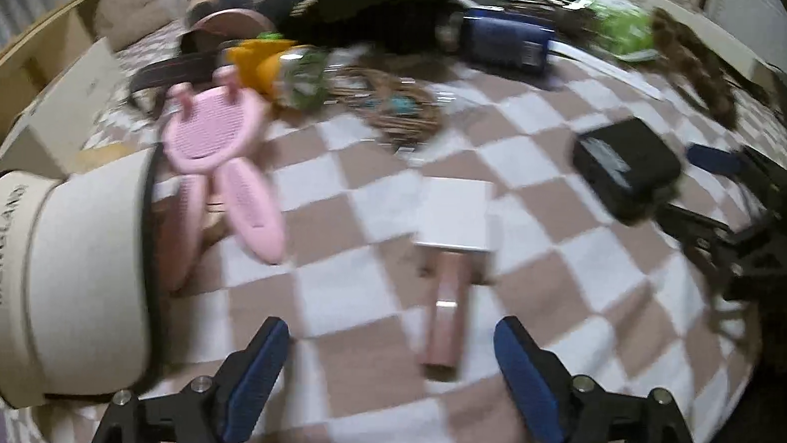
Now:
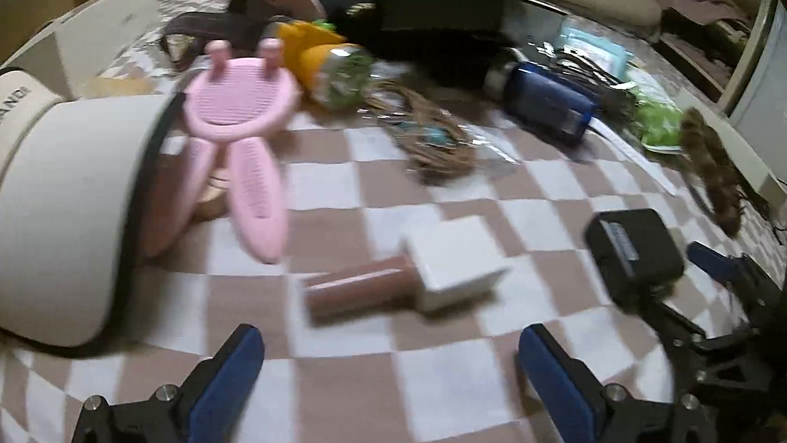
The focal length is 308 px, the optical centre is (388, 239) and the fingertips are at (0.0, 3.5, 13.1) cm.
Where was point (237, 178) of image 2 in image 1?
[229, 199]
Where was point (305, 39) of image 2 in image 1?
[256, 55]
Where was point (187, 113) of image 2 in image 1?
[171, 157]
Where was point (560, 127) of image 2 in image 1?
[522, 61]
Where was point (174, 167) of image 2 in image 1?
[173, 207]
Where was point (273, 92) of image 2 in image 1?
[240, 113]
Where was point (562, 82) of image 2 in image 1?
[513, 18]
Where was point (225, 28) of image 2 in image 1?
[181, 69]
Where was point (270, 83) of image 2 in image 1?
[235, 106]
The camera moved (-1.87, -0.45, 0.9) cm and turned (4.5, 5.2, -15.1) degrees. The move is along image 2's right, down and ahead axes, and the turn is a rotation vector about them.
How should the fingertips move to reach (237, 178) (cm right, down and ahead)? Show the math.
In image 1: (229, 199)
Lens distortion: large, but it mostly cancels out here
Corrected for the turn = (229, 199) rotated by (-4.5, -5.2, 15.1) degrees = (208, 177)
Parallax in x = 208 - 237 = -29 px
Pixels from centre = 208 - 388 = -180 px
Depth = (focal length * move right - pixels from centre * move ahead) / parallax = (308 * (-1.87) - (-180) * 0.9) / (-29) = (-575.96 - (-162)) / (-29) = -413.96 / (-29) = 14.3 cm
Right of the camera ~ -7.8 cm
Down from the camera ~ -3.1 cm
From the fingertips = (right, down, depth) - fingertips = (-7.8, -3.1, 14.3) - (0.0, 3.5, 13.1) = (-7.8, -6.6, 1.2) cm
Would the fingertips close on that exact spot? no
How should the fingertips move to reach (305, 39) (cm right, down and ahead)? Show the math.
In image 1: (256, 55)
Lens distortion: large, but it mostly cancels out here
Corrected for the turn = (256, 55) rotated by (-4.5, -5.2, 15.1) degrees = (279, 50)
Parallax in x = 279 - 305 = -26 px
Pixels from centre = 279 - 388 = -109 px
Depth = (focal length * move right - pixels from centre * move ahead) / parallax = (308 * (-1.87) - (-109) * 0.9) / (-26) = (-575.96 - (-98.1)) / (-26) = -477.86 / (-26) = 18.4 cm
Right of the camera ~ -6.1 cm
Down from the camera ~ -14.6 cm
From the fingertips = (right, down, depth) - fingertips = (-6.1, -14.6, 18.4) - (0.0, 3.5, 13.1) = (-6.1, -18.1, 5.3) cm
Would the fingertips close on that exact spot? no
